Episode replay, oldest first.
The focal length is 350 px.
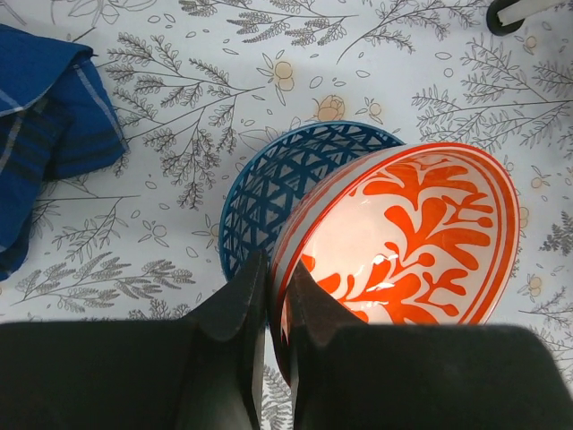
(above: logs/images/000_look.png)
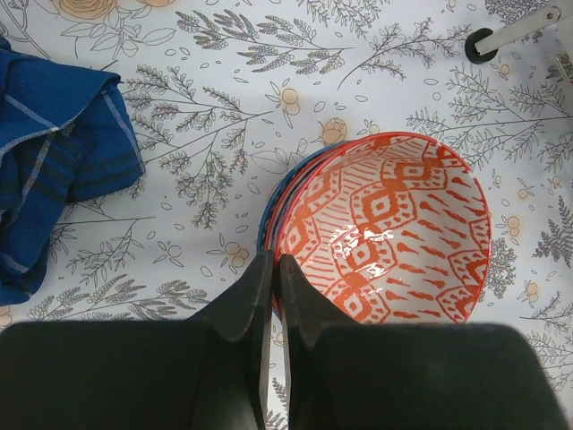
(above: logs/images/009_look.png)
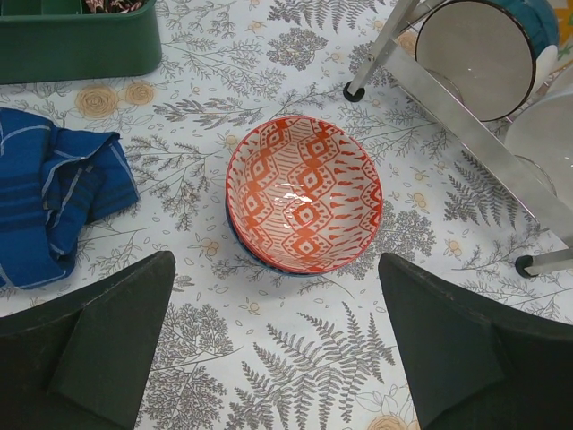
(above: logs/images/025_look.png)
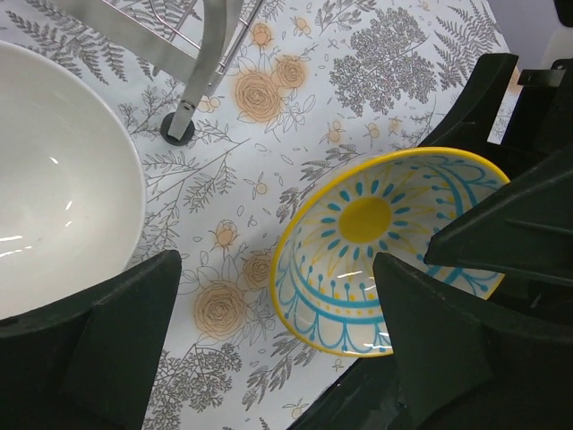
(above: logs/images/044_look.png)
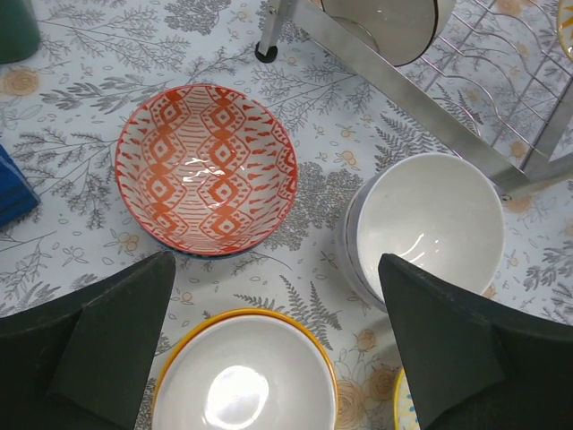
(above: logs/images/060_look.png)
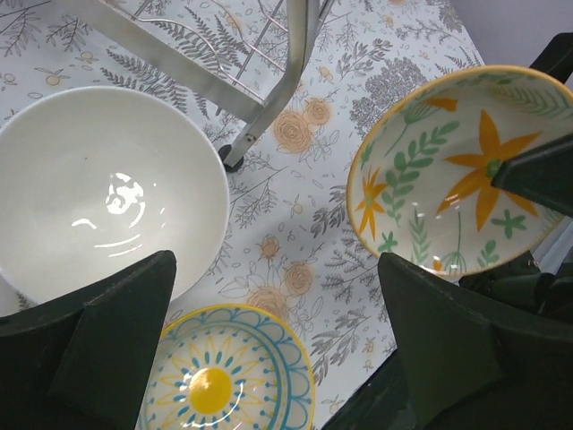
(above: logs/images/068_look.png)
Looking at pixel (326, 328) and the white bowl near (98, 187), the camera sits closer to the white bowl near (98, 187).
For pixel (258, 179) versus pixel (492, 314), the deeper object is pixel (258, 179).
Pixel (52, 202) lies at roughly 19.9 centimetres from the camera.
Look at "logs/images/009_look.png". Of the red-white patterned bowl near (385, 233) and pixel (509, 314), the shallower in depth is the red-white patterned bowl near (385, 233).
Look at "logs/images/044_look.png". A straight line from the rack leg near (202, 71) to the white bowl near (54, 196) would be 10.6 centimetres long.
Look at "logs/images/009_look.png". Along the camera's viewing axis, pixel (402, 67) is 24.5 centimetres out.
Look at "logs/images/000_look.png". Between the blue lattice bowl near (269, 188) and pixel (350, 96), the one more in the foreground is the blue lattice bowl near (269, 188).
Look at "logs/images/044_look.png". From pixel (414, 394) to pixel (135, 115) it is 23.6 centimetres.
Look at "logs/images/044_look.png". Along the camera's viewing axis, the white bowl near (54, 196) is 18.7 centimetres out.
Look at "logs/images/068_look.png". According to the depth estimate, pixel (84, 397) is 8.1 centimetres from the camera.
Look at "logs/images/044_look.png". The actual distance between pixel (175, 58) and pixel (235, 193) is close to 10.7 centimetres.
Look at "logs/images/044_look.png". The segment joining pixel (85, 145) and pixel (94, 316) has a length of 10.9 centimetres.
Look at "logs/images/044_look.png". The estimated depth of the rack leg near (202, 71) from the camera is 16.2 centimetres.
